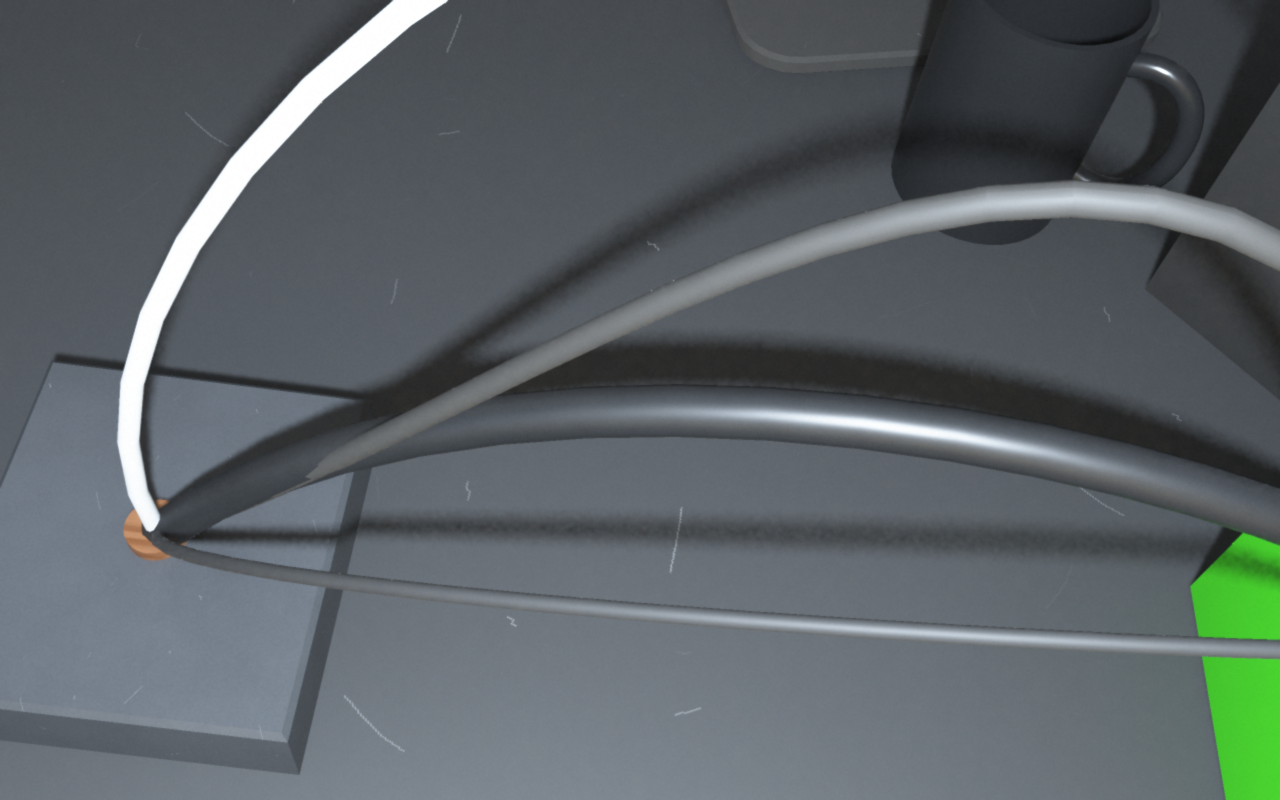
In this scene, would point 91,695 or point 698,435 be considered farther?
point 91,695

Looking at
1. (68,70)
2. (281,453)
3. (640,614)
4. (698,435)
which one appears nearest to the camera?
(640,614)

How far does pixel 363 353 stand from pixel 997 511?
248mm

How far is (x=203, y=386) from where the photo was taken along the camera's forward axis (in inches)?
17.80

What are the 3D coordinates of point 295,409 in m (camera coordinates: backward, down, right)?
(-0.451, 0.003, -0.118)

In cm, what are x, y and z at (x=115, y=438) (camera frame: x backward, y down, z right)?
(-43.8, 1.3, -17.4)

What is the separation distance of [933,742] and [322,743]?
0.658 feet

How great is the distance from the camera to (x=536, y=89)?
0.597m

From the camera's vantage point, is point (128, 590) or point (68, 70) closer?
point (128, 590)

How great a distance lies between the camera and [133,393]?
342 millimetres

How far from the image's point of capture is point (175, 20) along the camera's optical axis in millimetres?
599

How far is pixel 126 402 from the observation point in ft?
1.132

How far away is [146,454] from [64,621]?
0.202 feet

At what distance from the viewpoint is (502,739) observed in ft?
1.403

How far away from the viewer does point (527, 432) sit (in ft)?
1.111

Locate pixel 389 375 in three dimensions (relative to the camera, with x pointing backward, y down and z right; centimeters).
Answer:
(-50.2, -0.9, -9.5)

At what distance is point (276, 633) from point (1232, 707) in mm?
313

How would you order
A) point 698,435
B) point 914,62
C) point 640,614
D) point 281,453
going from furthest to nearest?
point 914,62 → point 281,453 → point 698,435 → point 640,614

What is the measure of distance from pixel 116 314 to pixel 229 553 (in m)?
0.139

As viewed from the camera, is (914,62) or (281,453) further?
(914,62)

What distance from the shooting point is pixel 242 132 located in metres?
0.565

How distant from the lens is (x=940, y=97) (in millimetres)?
530

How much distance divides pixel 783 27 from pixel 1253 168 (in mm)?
225
